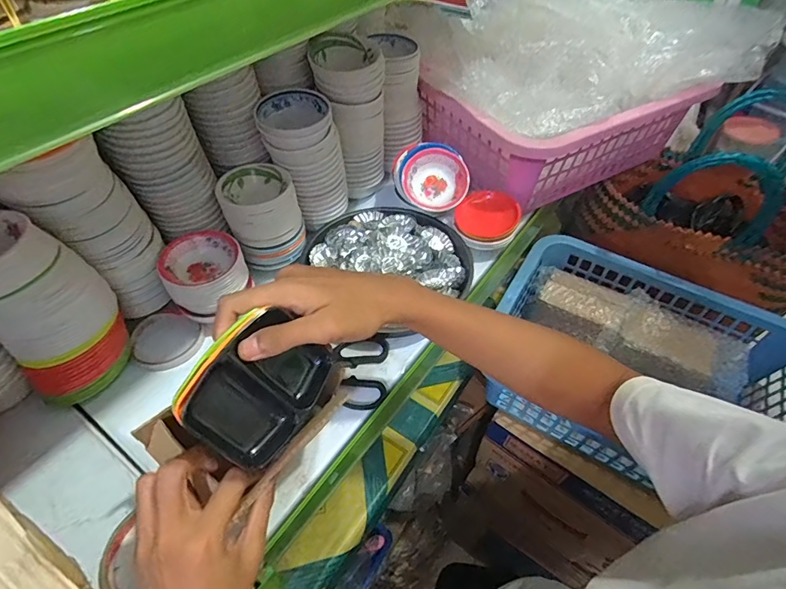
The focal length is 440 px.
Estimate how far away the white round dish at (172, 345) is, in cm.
51.6
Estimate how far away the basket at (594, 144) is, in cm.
69.5
